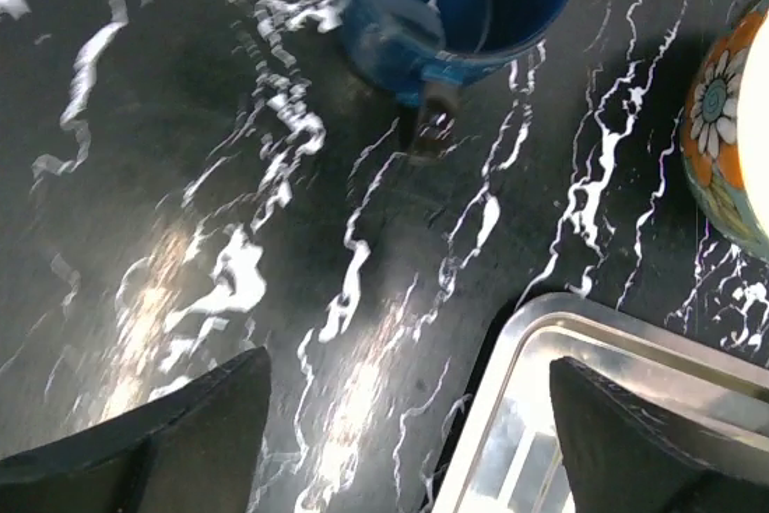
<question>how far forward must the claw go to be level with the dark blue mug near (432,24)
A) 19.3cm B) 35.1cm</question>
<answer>A</answer>
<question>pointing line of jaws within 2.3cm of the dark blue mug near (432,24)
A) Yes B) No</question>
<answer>A</answer>
